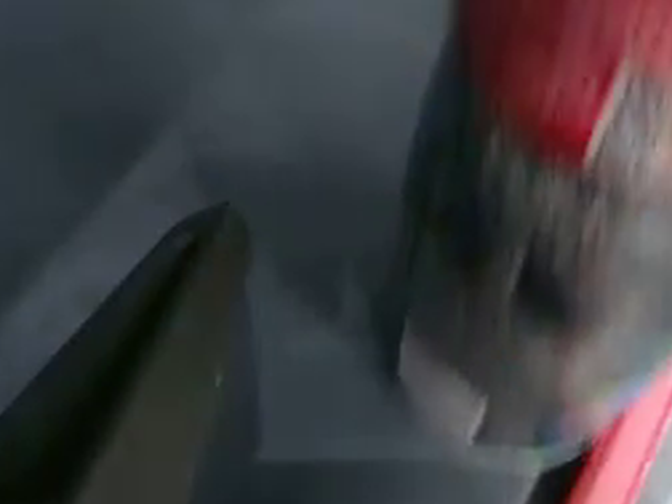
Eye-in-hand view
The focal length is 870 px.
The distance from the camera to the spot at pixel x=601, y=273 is 11.9 cm.
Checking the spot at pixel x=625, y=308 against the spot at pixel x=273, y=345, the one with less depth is the spot at pixel x=625, y=308.
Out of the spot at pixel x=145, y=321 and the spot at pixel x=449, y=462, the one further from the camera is the spot at pixel x=449, y=462.
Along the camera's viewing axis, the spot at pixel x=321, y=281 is 24.4 cm out.
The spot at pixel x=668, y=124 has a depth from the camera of 9.7 cm.
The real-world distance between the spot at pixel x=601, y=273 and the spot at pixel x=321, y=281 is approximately 13.1 cm.
